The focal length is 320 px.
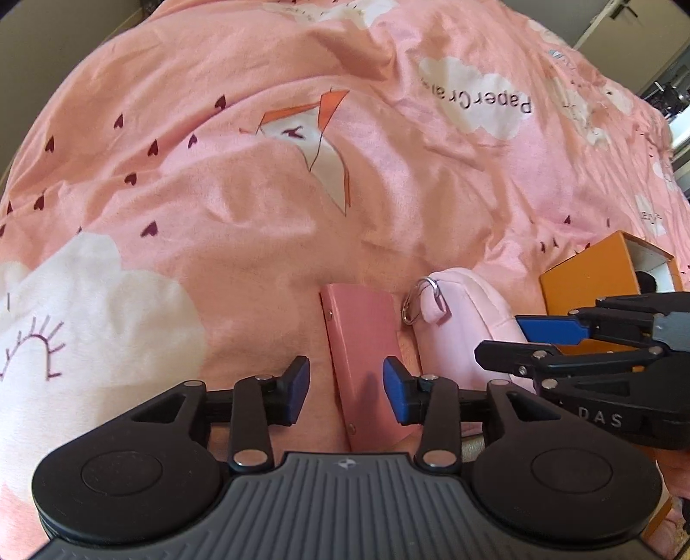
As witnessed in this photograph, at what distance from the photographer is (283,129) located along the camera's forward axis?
0.784ft

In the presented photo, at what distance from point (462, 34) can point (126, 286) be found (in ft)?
1.627

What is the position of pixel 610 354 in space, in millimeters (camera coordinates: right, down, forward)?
(120, 30, 107)

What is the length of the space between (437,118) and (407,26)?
0.156 m

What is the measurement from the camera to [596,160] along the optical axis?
40.6 cm

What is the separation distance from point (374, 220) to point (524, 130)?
29.3cm

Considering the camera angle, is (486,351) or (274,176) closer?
(486,351)

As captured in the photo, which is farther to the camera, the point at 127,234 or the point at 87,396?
the point at 127,234

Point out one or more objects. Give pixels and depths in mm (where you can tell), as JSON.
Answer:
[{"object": "metal ring", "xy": [421, 302]}, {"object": "flat pink wallet", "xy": [362, 345], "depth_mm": 190}]

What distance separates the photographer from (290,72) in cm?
25.3

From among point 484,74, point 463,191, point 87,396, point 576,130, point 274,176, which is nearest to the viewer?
point 87,396

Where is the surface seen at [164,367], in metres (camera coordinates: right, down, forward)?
(-0.069, 0.030, 0.107)

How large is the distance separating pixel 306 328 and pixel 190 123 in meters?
0.200

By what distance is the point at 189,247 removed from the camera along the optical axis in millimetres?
143

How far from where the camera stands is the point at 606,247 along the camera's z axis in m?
0.221

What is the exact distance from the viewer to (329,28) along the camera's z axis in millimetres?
276

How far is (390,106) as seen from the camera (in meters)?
0.320

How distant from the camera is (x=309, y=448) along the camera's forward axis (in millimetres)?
146
